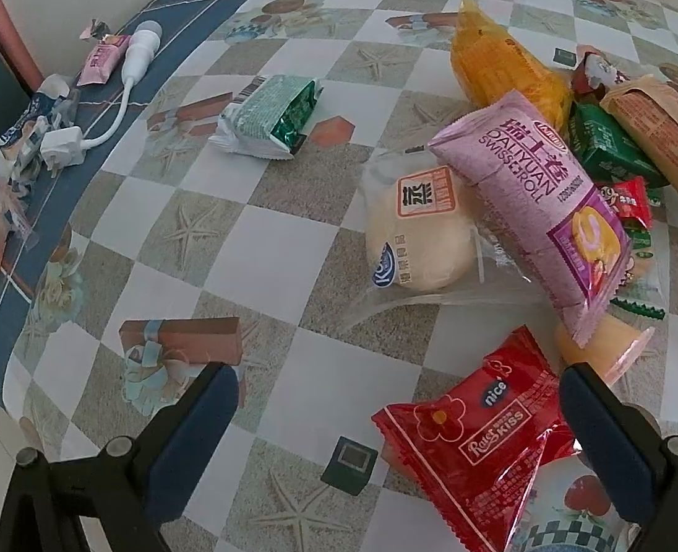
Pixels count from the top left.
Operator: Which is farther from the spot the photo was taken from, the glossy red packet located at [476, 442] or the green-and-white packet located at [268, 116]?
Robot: It would be the green-and-white packet.
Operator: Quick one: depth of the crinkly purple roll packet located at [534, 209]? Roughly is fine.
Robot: Estimated at 13 centimeters.
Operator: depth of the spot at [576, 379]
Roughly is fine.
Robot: Looks like 8 centimeters.
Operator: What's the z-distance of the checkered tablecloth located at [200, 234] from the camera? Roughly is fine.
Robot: Somewhere near 24 centimeters.
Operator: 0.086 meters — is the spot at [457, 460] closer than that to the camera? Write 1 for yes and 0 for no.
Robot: 0
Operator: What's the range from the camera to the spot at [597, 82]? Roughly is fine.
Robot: About 18 centimeters from the camera.
